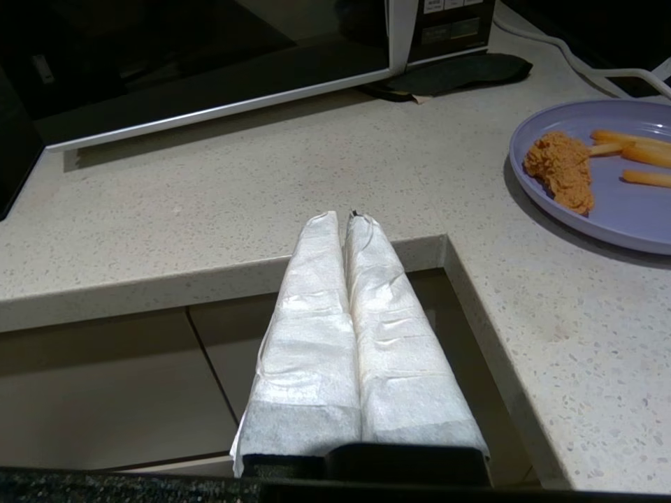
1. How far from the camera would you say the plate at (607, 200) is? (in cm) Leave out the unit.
36.5
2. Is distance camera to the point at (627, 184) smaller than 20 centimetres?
No
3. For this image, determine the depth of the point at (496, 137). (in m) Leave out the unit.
0.424
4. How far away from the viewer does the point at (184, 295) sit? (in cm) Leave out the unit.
33.9
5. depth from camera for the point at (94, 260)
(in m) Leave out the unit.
0.345
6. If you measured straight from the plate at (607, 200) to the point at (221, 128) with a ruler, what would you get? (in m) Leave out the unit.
0.361
